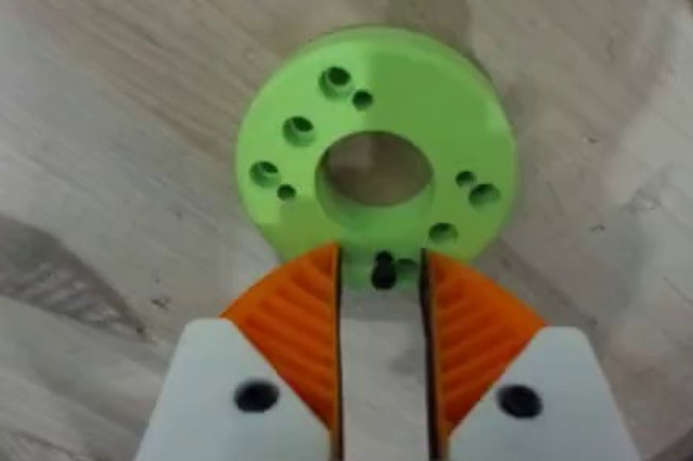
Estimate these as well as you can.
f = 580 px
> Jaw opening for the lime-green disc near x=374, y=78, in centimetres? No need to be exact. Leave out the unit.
9
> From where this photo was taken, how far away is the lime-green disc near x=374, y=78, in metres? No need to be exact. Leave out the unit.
0.16
